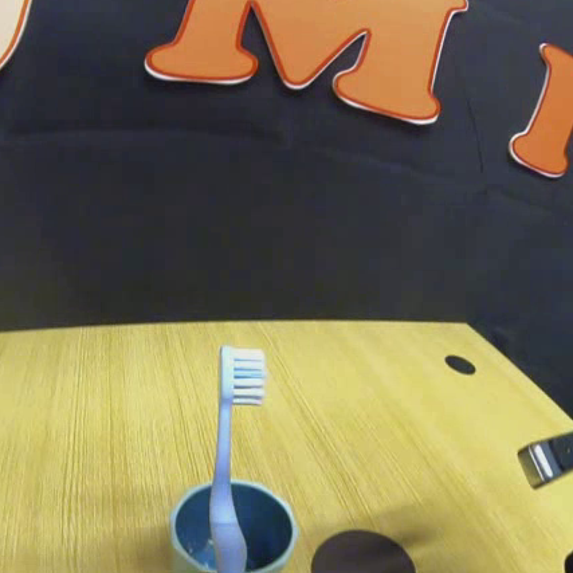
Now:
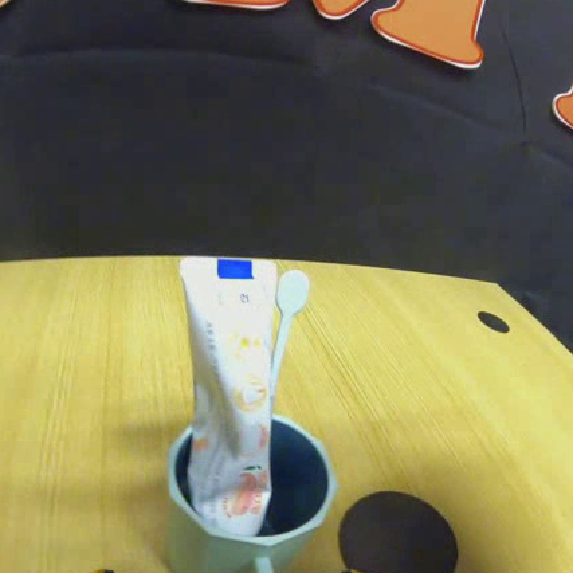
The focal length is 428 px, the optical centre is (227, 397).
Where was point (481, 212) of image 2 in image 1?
[445, 260]
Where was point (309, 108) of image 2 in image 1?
[278, 181]
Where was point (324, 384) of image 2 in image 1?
[298, 439]
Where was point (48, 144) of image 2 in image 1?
[45, 226]
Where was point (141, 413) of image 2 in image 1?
[144, 474]
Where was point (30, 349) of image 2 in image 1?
[43, 416]
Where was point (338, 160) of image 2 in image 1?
[307, 227]
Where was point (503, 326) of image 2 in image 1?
[470, 368]
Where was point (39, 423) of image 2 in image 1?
[58, 483]
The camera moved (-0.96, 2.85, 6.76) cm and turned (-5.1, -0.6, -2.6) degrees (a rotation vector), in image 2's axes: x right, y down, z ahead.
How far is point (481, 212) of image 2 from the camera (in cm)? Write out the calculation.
In image 1: (445, 260)
Lens distortion: too large to triangulate
Depth ≈ 52.7 cm
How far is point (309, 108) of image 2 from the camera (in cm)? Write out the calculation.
In image 1: (278, 181)
Lens distortion: too large to triangulate
Depth ≈ 38.2 cm
